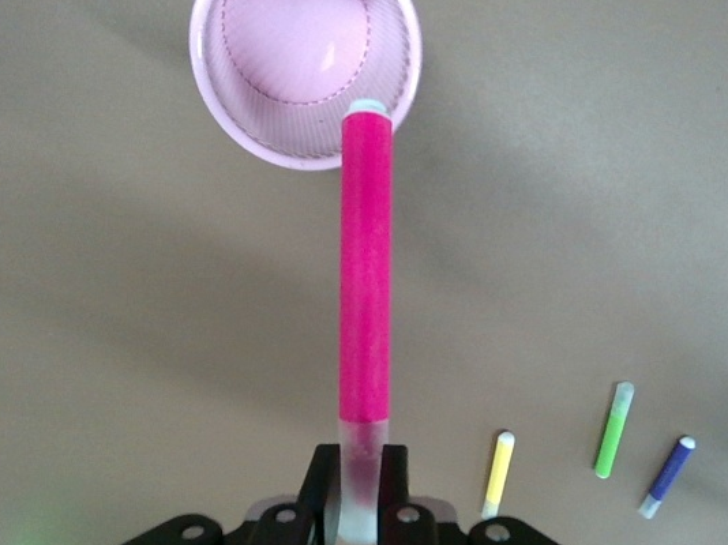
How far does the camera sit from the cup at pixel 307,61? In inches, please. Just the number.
11.7
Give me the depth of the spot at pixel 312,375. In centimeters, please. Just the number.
41.9
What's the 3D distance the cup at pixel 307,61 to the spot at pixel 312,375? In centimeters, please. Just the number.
23.2
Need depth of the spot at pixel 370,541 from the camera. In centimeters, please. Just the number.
15.0
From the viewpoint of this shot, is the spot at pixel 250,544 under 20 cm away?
yes
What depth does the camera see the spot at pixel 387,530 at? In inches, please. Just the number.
4.3
